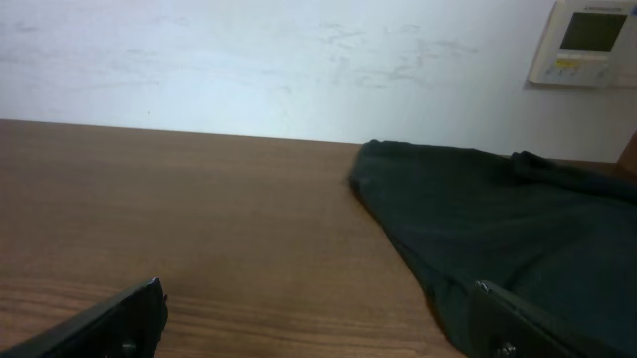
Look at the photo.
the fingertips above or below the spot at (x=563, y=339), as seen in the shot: Above.
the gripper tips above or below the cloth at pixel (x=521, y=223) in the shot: Below.
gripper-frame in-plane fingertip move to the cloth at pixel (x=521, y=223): 24.0 centimeters right and 13.4 centimeters down.
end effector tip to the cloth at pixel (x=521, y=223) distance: 37.2 centimeters.
